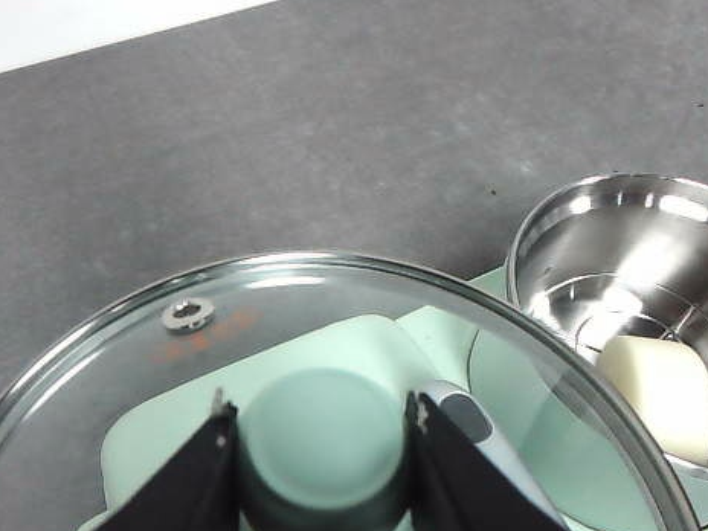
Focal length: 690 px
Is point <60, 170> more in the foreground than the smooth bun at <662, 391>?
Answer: No
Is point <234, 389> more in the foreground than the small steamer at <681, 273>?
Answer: Yes
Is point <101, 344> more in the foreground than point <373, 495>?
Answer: No
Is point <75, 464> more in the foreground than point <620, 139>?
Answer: Yes
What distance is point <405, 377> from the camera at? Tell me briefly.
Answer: The camera's distance to point <405, 377> comes out to 18.0 cm.
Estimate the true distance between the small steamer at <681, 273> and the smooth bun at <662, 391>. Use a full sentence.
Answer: The straight-line distance between the small steamer at <681, 273> and the smooth bun at <662, 391> is 9.4 cm.
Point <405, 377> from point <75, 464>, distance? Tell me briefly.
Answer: The distance of point <405, 377> from point <75, 464> is about 8.2 cm.
